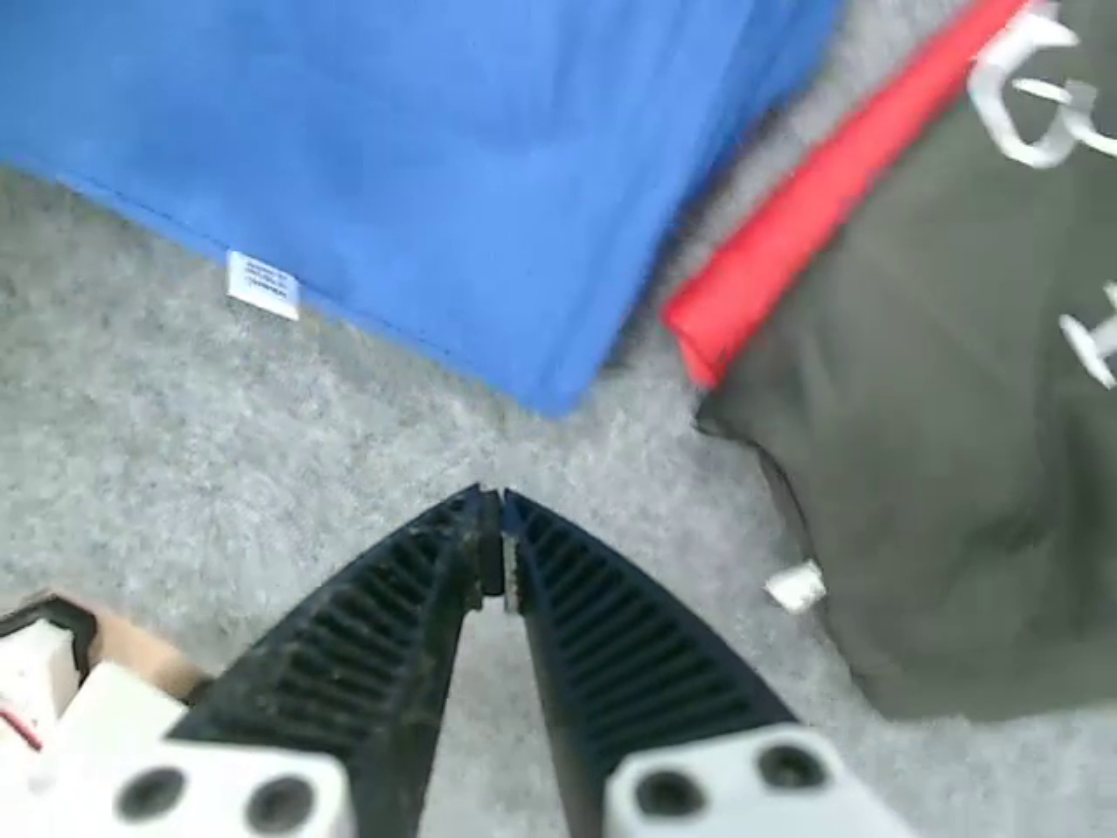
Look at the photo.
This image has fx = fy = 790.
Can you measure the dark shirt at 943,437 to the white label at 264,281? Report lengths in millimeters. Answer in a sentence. Taking depth into account, the dark shirt at 943,437 and the white label at 264,281 are 167 millimeters apart.
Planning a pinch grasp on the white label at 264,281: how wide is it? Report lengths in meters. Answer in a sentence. A grasp on the white label at 264,281 requires a jaw opening of about 0.011 meters.
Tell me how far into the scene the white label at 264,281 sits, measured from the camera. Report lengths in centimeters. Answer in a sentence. The range from the camera to the white label at 264,281 is 20.2 centimeters.
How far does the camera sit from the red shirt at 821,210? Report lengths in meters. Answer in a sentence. The distance between the lens and the red shirt at 821,210 is 0.191 meters.
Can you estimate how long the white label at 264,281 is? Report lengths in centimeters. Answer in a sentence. The span of the white label at 264,281 along its longest direction is 1.9 centimeters.
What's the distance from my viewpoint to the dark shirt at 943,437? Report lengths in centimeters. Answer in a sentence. From the lens, the dark shirt at 943,437 is about 17.8 centimeters away.
